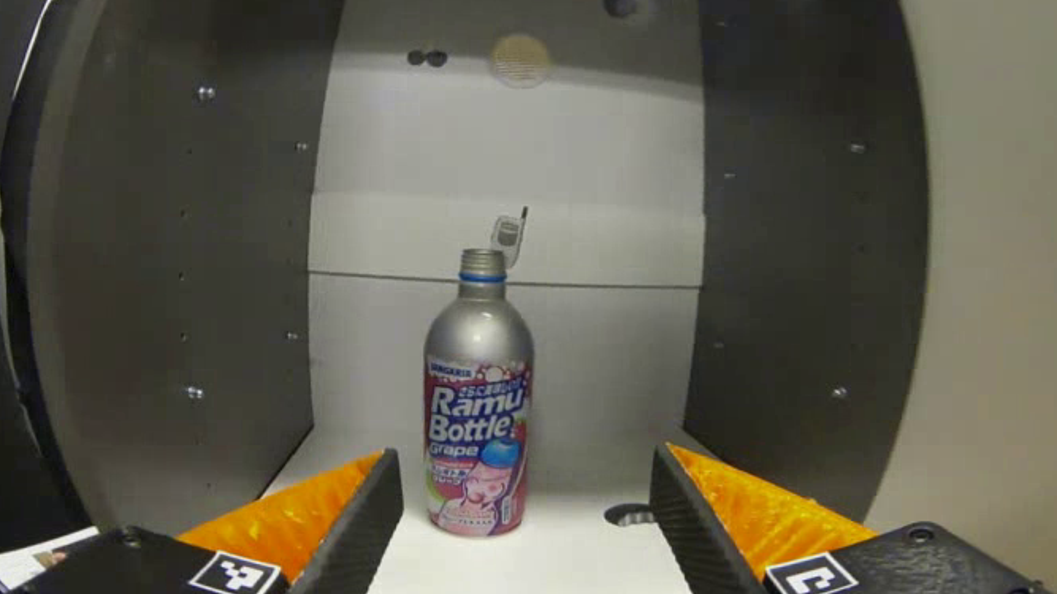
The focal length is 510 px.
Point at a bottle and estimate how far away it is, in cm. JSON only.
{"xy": [473, 406], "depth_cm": 24.2}
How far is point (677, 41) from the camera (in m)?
0.436
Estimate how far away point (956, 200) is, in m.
0.164
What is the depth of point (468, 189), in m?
0.400
